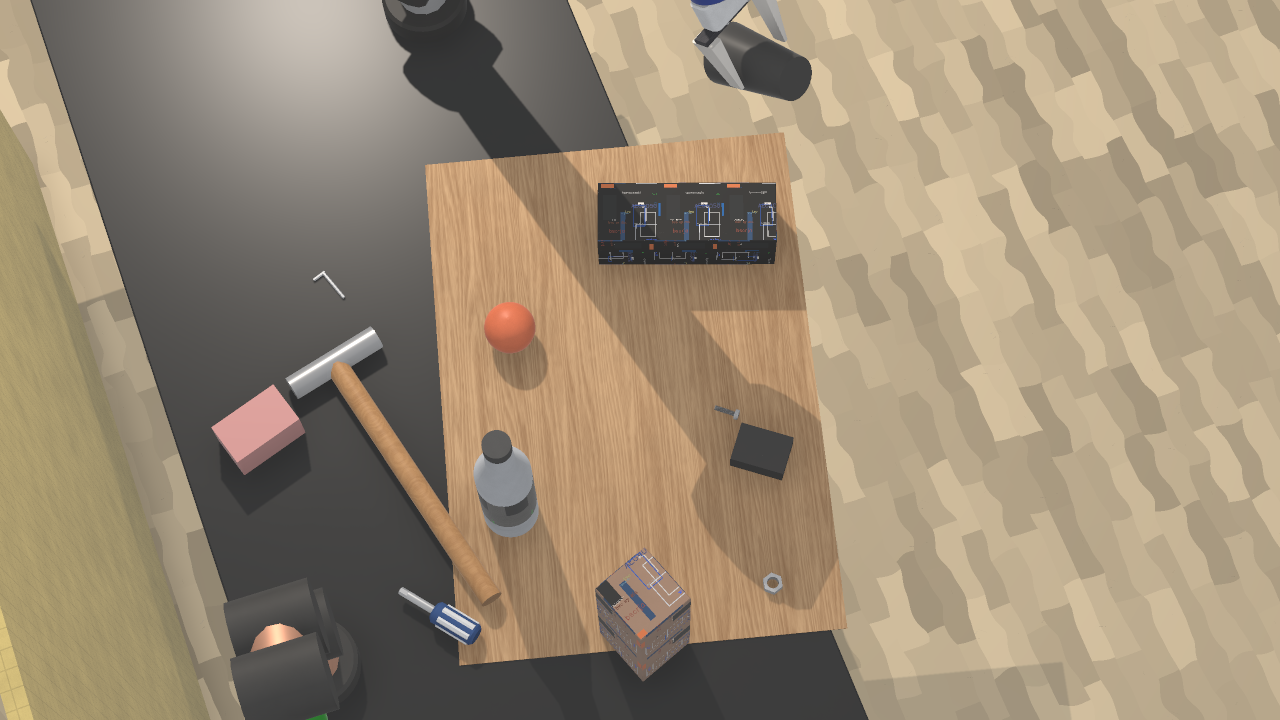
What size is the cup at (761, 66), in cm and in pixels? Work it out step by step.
Physical size ≈ 9.5 cm
Edges: (725, 47), (805, 89)
Apparent size = √((805 − 725)² + (89 − 47)²) = 90 px
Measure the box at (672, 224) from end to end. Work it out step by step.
Physical size ≈ 19.7 cm
Edges: (597, 224), (776, 224)
Apparent size = 776 − 597 = 179 px
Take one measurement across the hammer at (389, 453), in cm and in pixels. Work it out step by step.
Physical size ≈ 33.4 cm
Edges: (328, 352), (482, 605)
Apparent size = √((482 − 328)² + (605 − 352)²) = 296 px
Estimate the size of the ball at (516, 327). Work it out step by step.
Physical size ≈ 5.6 cm
Edges: (484, 327), (535, 327)
Apparent size = 535 − 484 = 51 px
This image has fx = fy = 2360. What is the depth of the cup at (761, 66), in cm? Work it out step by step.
Distance from the camera = focal length × physical size ÷ apparent size = 2360 × 9.5 ÷ 90 = 249.1 cm
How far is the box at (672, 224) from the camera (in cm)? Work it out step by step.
Distance from the camera = focal length × physical size ÷ apparent size = 2360 × 19.7 ÷ 179 = 259.7 cm
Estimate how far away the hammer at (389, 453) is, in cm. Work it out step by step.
Distance from the camera = focal length × physical size ÷ apparent size = 2360 × 33.4 ÷ 296 = 266.3 cm
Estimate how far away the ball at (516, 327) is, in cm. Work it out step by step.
Distance from the camera = focal length × physical size ÷ apparent size = 2360 × 5.6 ÷ 51 = 259.1 cm
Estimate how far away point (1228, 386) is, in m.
3.340
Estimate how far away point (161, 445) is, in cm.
332.9
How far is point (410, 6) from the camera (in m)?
2.724
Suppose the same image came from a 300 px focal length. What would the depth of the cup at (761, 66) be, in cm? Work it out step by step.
Distance from the camera = focal length × physical size ÷ apparent size = 300 × 9.5 ÷ 90 = 31.7 cm
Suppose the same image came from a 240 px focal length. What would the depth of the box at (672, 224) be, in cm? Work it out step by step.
Distance from the camera = focal length × physical size ÷ apparent size = 240 × 19.7 ÷ 179 = 26.4 cm
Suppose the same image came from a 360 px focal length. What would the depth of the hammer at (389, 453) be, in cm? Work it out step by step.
Distance from the camera = focal length × physical size ÷ apparent size = 360 × 33.4 ÷ 296 = 40.6 cm
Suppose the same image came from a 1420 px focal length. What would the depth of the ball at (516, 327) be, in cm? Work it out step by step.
Distance from the camera = focal length × physical size ÷ apparent size = 1420 × 5.6 ÷ 51 = 155.9 cm
